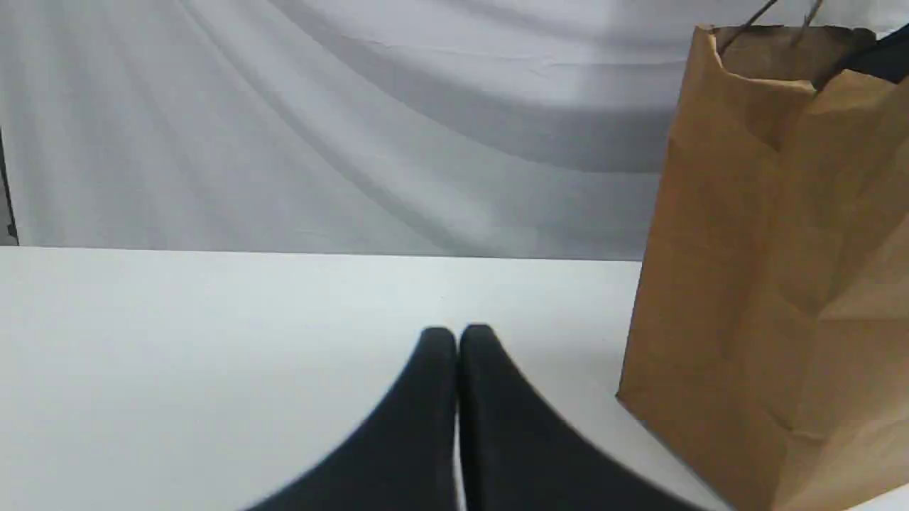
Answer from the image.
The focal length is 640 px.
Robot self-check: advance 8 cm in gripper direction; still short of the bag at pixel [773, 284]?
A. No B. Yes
B
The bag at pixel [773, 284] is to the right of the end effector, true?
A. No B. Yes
B
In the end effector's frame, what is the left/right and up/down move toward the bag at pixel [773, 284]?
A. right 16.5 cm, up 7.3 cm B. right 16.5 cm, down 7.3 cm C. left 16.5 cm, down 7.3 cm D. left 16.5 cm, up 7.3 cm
B
